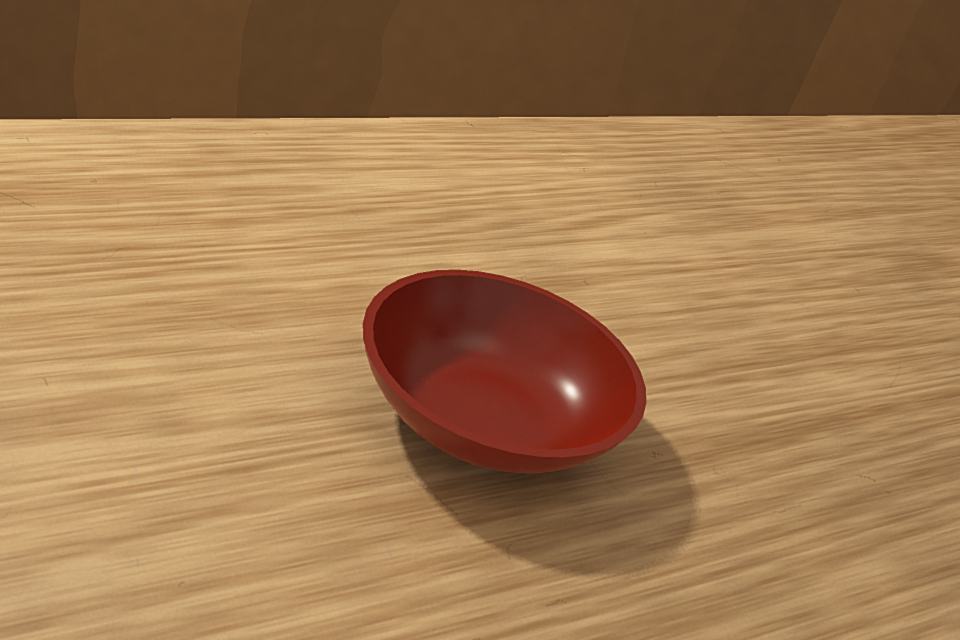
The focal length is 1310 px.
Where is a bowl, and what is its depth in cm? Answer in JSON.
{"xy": [501, 371], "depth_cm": 40.3}
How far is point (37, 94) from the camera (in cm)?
62.5
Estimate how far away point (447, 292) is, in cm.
40.3
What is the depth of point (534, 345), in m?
0.408
